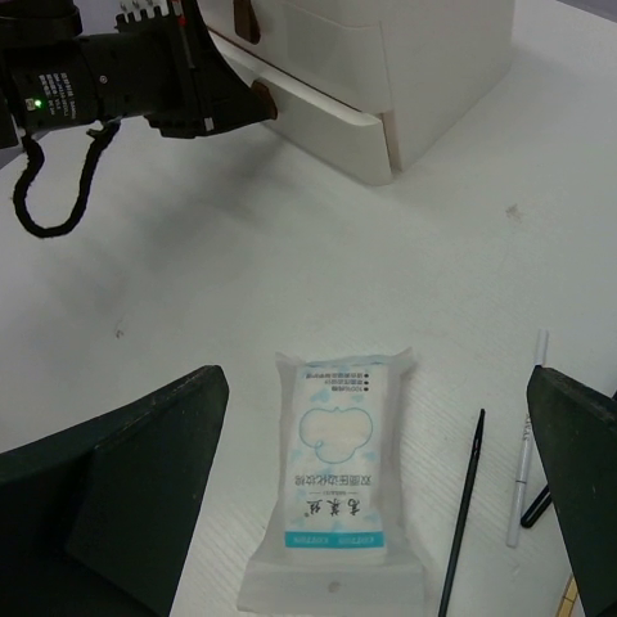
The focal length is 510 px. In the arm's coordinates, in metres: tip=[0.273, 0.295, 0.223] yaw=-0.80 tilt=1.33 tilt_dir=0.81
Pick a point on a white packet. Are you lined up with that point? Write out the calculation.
White packet: at (333, 555)
Where the gripper would land if lowered vertically: (421, 485)
Gap right in the image ≈ -0.052 m
Gap up in the image ≈ -0.044 m
Image right, in the arm's axes = (cos(yaw), sin(yaw)) = (cos(-0.80), sin(-0.80)) = (0.697, -0.717)
Image up, in the arm's axes = (-sin(yaw), cos(yaw)) = (0.717, 0.697)
Move = gap right · image right + gap up · image up = -0.052 · (0.697, -0.717) + (-0.044) · (0.717, 0.697) = (-0.068, 0.007) m
Target = tip + move = (0.273, 0.295) + (-0.068, 0.007) = (0.205, 0.302) m
Distance to move = √((-0.068)² + 0.007²) = 0.068 m
Lined up (within 0.02 m)? 0.068 ≥ 0.02, so no
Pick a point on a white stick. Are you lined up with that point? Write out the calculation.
White stick: at (519, 500)
Where the gripper would land if lowered vertically: (421, 485)
Gap right in the image ≈ 0.064 m
Gap up in the image ≈ -0.010 m
Image right, in the arm's axes = (cos(yaw), sin(yaw)) = (cos(-0.80), sin(-0.80)) = (0.697, -0.717)
Image up, in the arm's axes = (-sin(yaw), cos(yaw)) = (0.717, 0.697)
Move = gap right · image right + gap up · image up = 0.064 · (0.697, -0.717) + (-0.010) · (0.717, 0.697) = (0.037, -0.053) m
Target = tip + move = (0.273, 0.295) + (0.037, -0.053) = (0.310, 0.242) m
Distance to move = √(0.037² + (-0.053)²) = 0.065 m
Lined up (within 0.02 m)? 0.065 ≥ 0.02, so no
